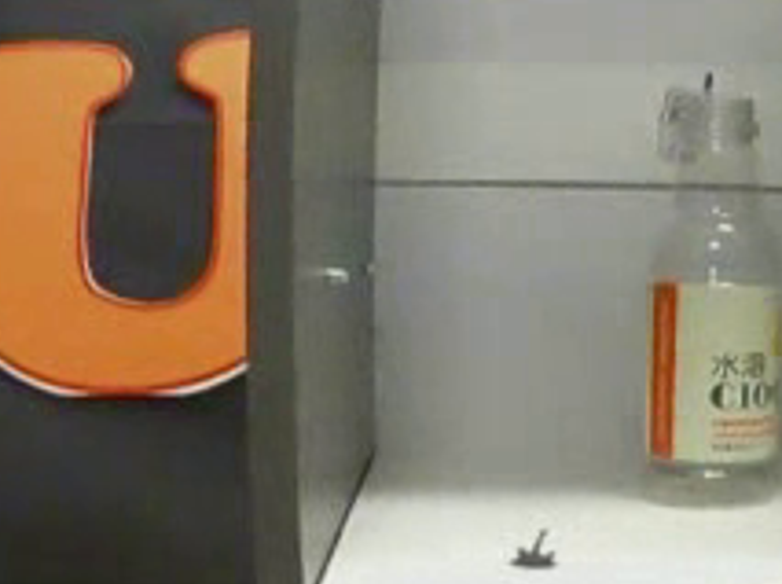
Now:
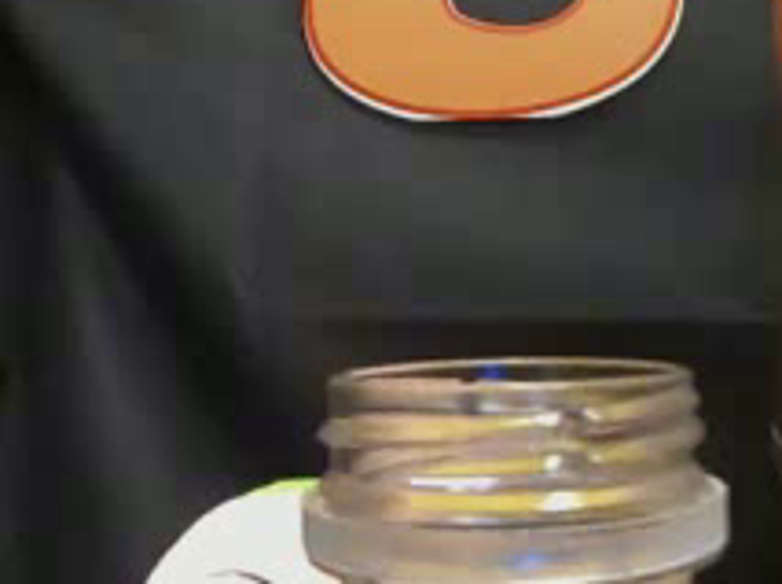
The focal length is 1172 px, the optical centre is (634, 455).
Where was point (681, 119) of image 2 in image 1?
hidden
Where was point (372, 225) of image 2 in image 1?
[35, 495]
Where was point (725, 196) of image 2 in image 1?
hidden
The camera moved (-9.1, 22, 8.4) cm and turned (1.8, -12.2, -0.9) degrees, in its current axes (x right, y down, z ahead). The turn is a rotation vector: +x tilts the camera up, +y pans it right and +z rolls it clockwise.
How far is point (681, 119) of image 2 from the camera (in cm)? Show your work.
Same point in image 1: hidden, so can't triangulate
Depth by eye ~ 71.8 cm
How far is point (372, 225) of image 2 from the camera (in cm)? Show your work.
Same point in image 1: (35, 495)
Lens distortion: too large to triangulate
Depth by eye ~ 74.3 cm
